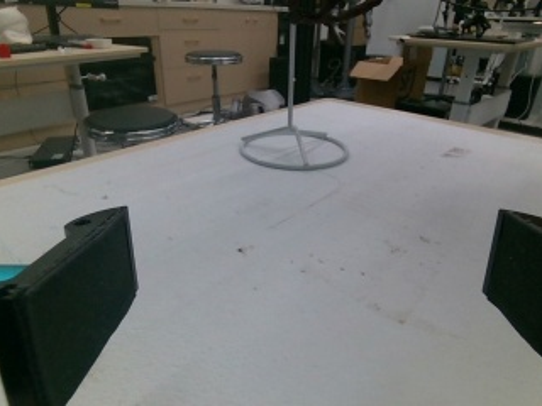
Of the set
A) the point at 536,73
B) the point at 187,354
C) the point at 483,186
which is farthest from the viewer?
the point at 536,73

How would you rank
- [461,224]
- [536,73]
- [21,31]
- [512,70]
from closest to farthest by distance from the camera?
[461,224]
[21,31]
[512,70]
[536,73]

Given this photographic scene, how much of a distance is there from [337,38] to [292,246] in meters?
3.654

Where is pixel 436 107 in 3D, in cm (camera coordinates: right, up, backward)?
(93.9, 54.4, -207.9)

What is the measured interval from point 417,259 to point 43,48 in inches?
64.74

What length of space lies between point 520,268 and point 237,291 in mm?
179

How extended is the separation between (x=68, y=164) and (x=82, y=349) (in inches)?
16.45

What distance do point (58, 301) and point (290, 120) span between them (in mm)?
417

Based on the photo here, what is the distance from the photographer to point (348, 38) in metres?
3.378

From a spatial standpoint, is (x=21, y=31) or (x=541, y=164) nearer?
(x=541, y=164)

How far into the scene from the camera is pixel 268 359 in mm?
190

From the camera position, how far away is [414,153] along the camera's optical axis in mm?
475

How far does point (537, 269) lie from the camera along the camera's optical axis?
7.3 centimetres

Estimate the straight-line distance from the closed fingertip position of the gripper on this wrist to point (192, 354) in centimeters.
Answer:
11.8

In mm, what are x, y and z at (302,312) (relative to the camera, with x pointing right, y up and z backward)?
(19, -66, -221)

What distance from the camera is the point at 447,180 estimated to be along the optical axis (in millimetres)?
401

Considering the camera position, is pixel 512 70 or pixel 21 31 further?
pixel 512 70

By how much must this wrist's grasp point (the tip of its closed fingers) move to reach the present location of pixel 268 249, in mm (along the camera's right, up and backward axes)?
(-12, -28, -163)

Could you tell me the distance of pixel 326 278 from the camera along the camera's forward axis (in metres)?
0.249

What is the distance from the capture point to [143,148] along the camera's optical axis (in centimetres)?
46.7

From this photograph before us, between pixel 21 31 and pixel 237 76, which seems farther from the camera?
pixel 237 76

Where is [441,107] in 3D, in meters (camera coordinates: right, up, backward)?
(0.965, 0.543, -2.072)

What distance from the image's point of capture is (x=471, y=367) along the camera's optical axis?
18.8 centimetres

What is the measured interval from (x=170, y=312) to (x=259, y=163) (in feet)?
0.786

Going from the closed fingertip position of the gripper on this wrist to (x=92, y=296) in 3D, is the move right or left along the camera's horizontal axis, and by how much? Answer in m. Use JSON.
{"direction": "left", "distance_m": 0.043}

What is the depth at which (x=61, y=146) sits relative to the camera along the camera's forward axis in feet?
7.205

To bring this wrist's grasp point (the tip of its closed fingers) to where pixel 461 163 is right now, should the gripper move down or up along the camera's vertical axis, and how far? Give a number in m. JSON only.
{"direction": "up", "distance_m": 0.056}
